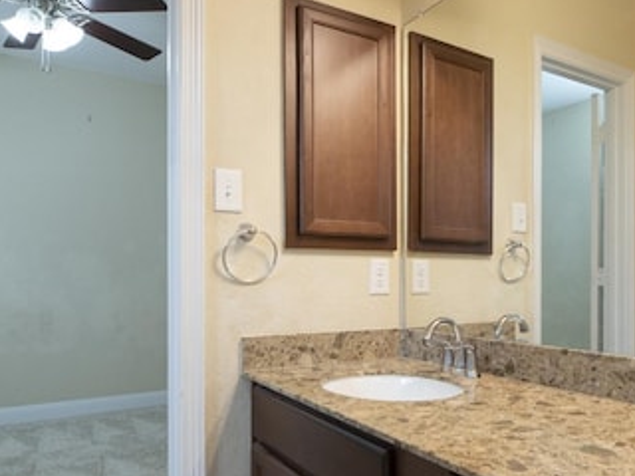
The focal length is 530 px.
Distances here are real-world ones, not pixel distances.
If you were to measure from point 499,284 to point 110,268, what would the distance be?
3546mm

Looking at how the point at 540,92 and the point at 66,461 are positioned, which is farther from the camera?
the point at 66,461

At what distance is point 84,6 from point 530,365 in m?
2.69

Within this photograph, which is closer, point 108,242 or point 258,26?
point 258,26

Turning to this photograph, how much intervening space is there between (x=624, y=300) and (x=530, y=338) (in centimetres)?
32

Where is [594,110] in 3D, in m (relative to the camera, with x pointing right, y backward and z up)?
(0.70, -1.27, 0.32)

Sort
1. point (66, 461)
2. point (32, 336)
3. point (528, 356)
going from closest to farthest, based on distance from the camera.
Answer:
point (528, 356)
point (66, 461)
point (32, 336)

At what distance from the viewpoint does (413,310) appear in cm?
179

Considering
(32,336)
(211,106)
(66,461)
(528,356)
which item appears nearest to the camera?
(528,356)

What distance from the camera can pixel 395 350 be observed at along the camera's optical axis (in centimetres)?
180

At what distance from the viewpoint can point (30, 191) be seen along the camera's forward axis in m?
4.22

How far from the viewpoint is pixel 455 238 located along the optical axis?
1.72 metres

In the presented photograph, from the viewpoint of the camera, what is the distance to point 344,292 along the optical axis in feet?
5.75

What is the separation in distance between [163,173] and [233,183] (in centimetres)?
318

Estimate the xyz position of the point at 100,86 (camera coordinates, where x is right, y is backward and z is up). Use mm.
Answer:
(-1589, -4500, 1123)

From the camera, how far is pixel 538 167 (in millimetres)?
1477

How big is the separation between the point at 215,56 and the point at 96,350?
3342mm

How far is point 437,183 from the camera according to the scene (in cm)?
178

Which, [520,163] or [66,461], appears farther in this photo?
[66,461]

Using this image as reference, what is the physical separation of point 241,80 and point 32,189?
3115 millimetres

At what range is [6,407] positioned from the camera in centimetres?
404

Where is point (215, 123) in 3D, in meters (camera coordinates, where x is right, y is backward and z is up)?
(-0.27, -1.61, 0.32)

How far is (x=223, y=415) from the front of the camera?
5.13ft
